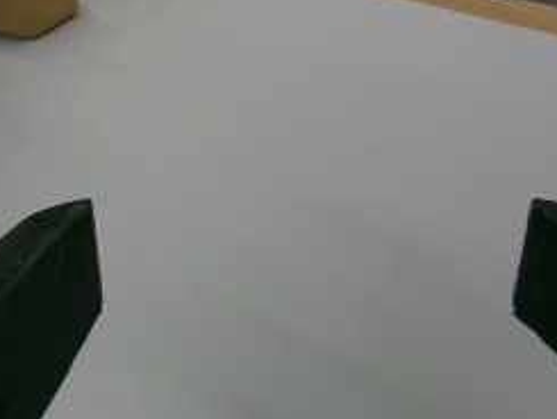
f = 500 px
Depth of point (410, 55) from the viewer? 12.9 in
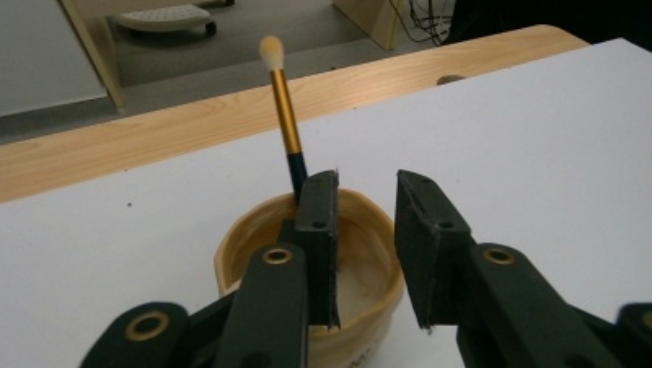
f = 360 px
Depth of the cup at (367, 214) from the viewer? 6.4 in
